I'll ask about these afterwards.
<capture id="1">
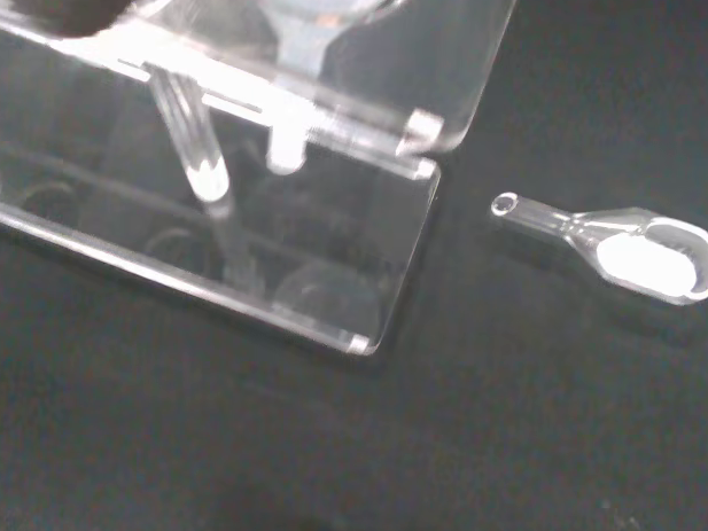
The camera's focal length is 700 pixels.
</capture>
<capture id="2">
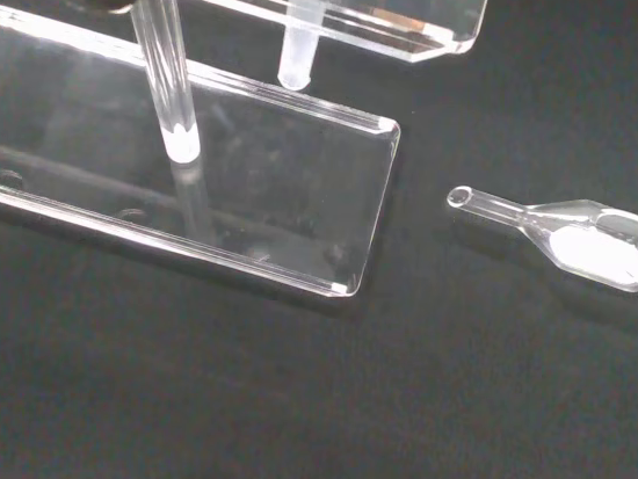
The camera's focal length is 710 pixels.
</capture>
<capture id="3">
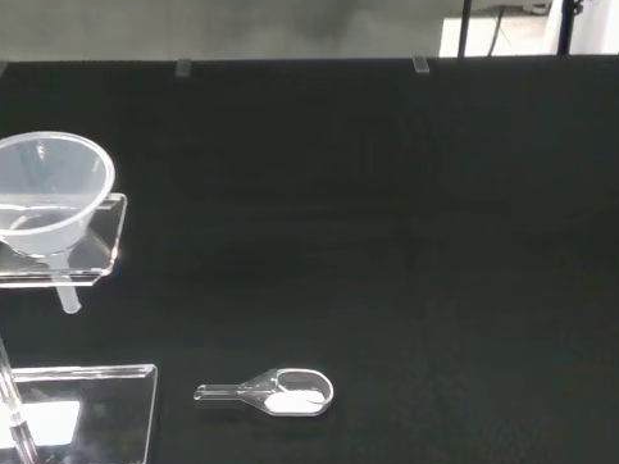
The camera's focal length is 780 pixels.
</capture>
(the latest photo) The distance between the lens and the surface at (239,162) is 856 mm.
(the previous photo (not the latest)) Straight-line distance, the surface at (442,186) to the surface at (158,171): 139 mm.
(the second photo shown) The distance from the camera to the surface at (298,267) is 331 mm.
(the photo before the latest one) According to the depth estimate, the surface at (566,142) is 367 mm from the camera.
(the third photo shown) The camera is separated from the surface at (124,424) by 585 mm.
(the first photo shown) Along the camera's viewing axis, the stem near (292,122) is 343 mm out.
